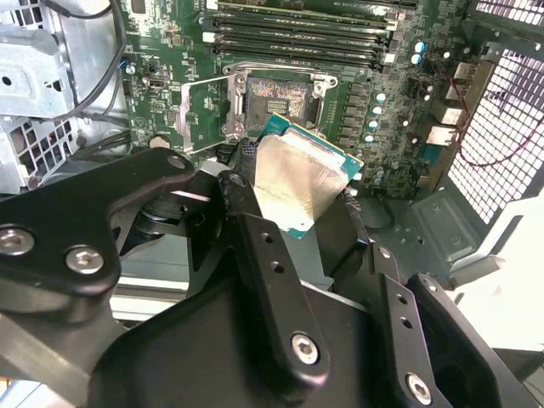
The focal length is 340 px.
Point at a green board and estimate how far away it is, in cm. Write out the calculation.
Position in the image: (168, 54)
Opposite edges: (127, 99), (424, 99)
Size in the image = 424 - 127 = 297 px
Physical size ≈ 27.6 cm
Distance = focal length · physical size / size in the image = 340 · 27.6 / 297 = 31.6 cm
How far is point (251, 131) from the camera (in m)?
0.329
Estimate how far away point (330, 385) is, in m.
0.065
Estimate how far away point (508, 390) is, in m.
0.079
